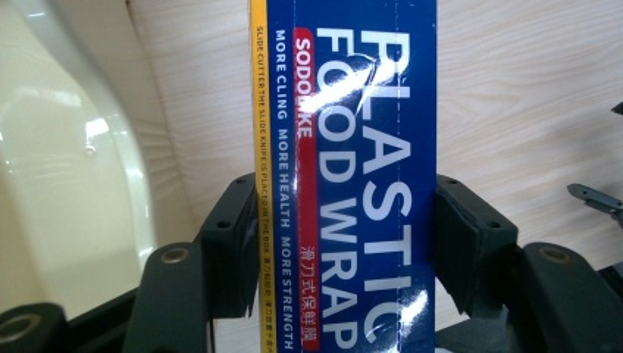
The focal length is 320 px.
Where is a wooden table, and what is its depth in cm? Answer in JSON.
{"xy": [515, 94], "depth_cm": 35.3}
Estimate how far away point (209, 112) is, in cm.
29.4
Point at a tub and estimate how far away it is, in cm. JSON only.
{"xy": [66, 169], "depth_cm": 28.0}
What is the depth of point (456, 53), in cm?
33.3
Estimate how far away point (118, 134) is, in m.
0.158
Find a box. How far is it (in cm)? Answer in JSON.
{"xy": [346, 169], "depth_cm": 8.7}
